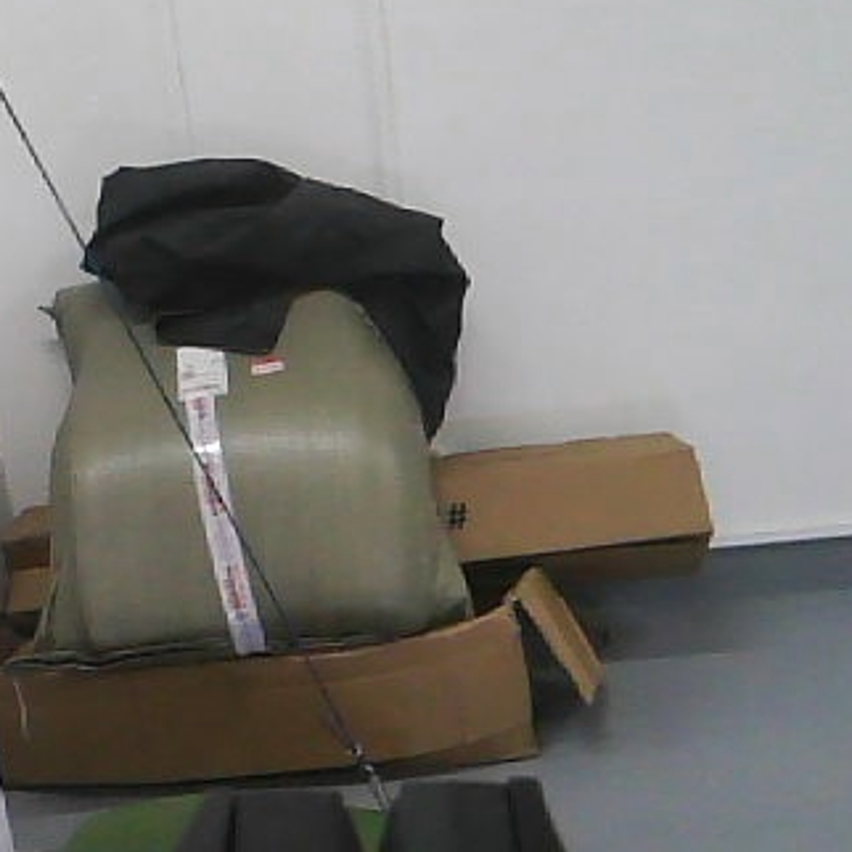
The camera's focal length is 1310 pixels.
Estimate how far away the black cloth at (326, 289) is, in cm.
213.6
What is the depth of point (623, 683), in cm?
226.7
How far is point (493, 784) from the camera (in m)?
0.118
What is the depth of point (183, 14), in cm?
222.0
